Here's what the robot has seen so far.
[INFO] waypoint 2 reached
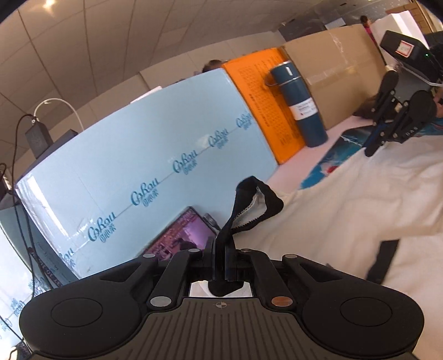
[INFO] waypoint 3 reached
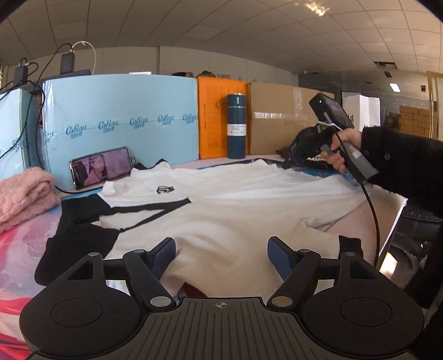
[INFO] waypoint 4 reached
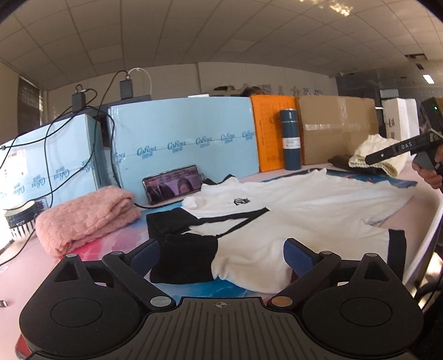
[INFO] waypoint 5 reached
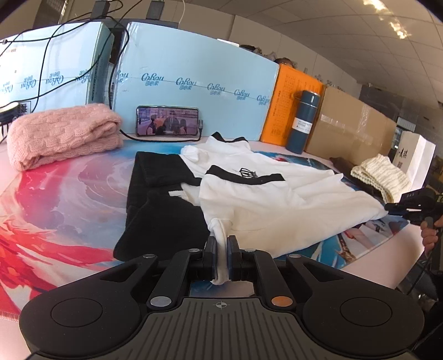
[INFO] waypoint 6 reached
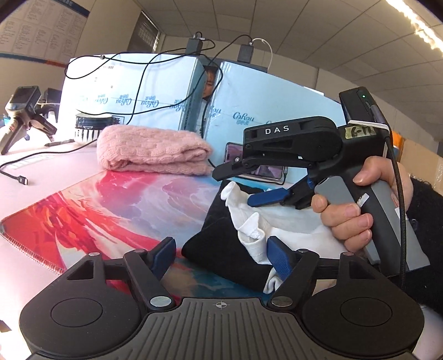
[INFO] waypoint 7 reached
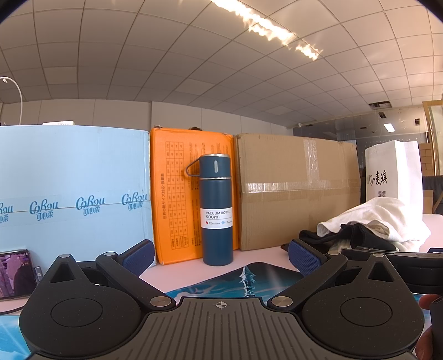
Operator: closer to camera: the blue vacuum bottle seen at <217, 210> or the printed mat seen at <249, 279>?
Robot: the printed mat
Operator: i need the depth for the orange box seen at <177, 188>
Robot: 0.43 m
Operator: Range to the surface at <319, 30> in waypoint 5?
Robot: 2.74 m
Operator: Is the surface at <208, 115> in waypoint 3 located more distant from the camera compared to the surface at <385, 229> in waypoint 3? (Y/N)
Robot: Y
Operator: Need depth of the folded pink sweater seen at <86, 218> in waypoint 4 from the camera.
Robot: 0.32 m
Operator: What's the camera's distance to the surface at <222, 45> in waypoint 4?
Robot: 3.21 m
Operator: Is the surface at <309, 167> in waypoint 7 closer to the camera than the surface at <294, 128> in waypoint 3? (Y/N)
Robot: Y
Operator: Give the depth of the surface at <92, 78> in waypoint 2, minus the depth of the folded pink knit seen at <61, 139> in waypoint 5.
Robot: 2.32 m
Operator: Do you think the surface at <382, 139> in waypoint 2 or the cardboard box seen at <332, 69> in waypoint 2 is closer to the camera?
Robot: the surface at <382, 139> in waypoint 2
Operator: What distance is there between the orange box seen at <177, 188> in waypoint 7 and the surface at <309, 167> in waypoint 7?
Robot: 0.35 m
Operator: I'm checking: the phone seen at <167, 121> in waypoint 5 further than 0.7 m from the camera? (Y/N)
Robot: N
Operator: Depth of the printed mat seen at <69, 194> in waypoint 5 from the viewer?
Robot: 0.20 m
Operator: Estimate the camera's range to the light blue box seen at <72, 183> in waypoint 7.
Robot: 0.28 m
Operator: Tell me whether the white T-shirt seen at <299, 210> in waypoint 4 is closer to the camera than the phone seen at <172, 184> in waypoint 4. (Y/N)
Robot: Y
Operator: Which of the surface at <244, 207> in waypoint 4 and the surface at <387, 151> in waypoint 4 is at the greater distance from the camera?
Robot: the surface at <244, 207> in waypoint 4
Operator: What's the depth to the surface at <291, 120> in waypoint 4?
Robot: 0.69 m
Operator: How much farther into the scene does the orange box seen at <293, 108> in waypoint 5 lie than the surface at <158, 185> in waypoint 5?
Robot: 0.45 m
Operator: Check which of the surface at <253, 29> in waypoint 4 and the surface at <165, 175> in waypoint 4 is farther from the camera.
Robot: the surface at <253, 29> in waypoint 4
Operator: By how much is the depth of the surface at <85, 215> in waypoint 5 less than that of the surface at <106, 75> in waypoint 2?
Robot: 2.60 m
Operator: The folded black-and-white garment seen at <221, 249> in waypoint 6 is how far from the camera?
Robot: 0.17 m
